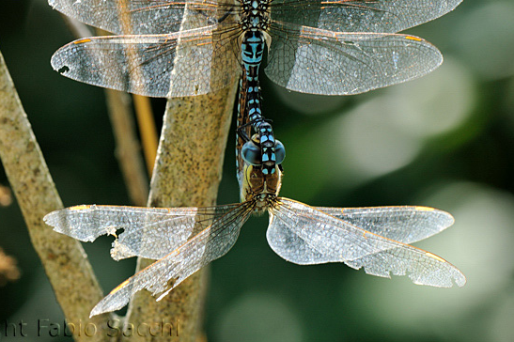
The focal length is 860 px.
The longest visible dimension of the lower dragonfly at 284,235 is 0.08 meters.
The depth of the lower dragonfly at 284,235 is 0.17 meters.
